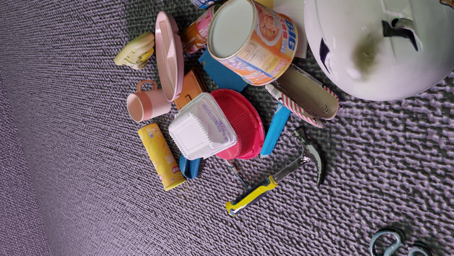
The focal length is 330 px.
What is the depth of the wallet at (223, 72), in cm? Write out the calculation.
Edge pixels: (199, 57), (241, 91)
Physical size across the line of sight ≈ 12.8 cm
Size in the image = √((241 − 199)² + (91 − 57)²) = 54 px
Distance from the camera = focal length × physical size / size in the image = 330 × 12.8 / 54 = 78.2 cm
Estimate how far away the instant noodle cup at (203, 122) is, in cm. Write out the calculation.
Edge pixels: (187, 103), (219, 152)
Physical size across the line of sight ≈ 13.7 cm
Size in the image = √((219 − 187)² + (152 − 103)²) = 59 px
Distance from the camera = focal length × physical size / size in the image = 330 × 13.7 / 59 = 76.6 cm
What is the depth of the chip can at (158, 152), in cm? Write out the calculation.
Edge pixels: (145, 125), (176, 186)
Physical size across the line of sight ≈ 21.8 cm
Size in the image = √((176 − 145)² + (186 − 125)²) = 68 px
Distance from the camera = focal length × physical size / size in the image = 330 × 21.8 / 68 = 105.8 cm
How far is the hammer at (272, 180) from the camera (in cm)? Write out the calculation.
Edge pixels: (306, 132), (229, 214)
Physical size across the line of sight ≈ 26.5 cm
Size in the image = √((306 − 229)² + (214 − 132)²) = 112 px
Distance from the camera = focal length × physical size / size in the image = 330 × 26.5 / 112 = 78.1 cm
